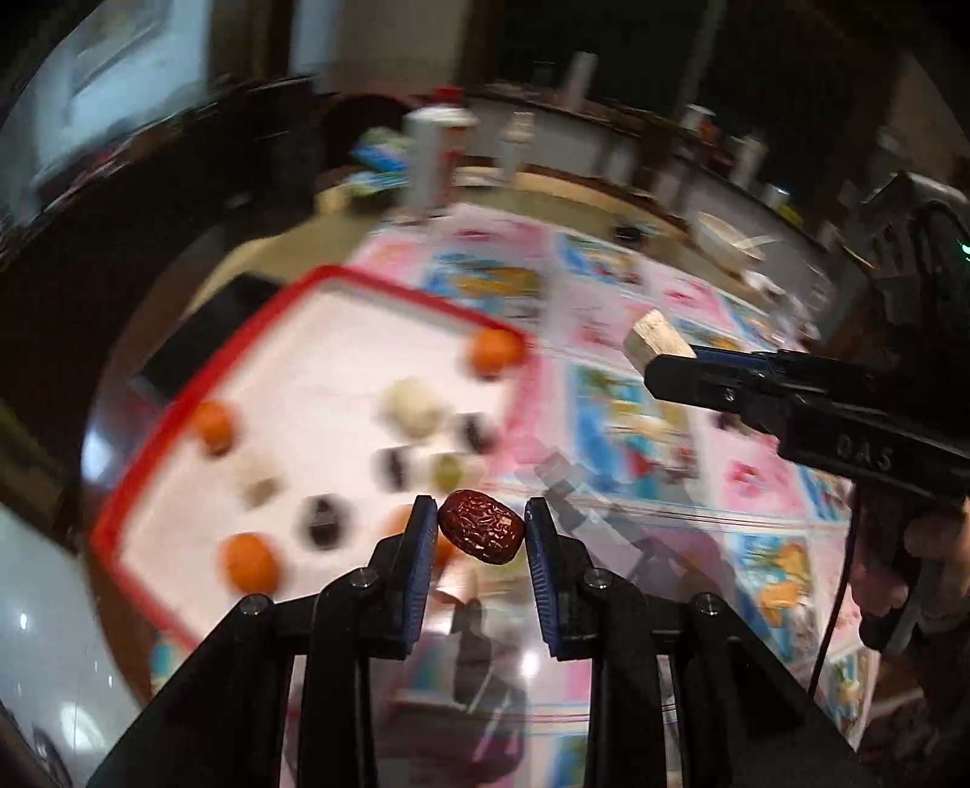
Can the hand, opened 31 millimeters, get around the red date?
[1] Yes
[2] No
=> 1
Roughly how long would you say the red date is?
[1] 17 millimeters
[2] 28 millimeters
=> 2
how far away is the bowl from the camera in this shot
[1] 607 millimeters
[2] 873 millimeters
=> 1
Figure out whether the red-rimmed white tray or the red date is nearer the camera.
[1] the red-rimmed white tray
[2] the red date
=> 2
